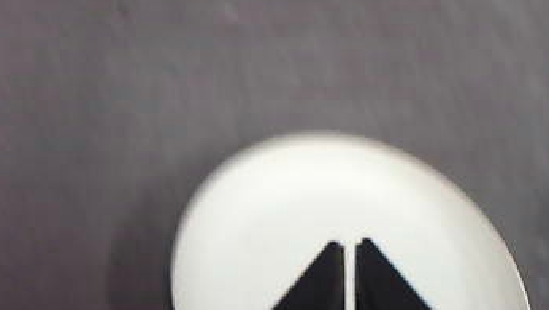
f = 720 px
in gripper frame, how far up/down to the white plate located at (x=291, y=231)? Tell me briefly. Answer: It's 15.6 cm down.
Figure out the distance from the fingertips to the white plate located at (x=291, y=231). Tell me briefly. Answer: Close to 30.7 cm.
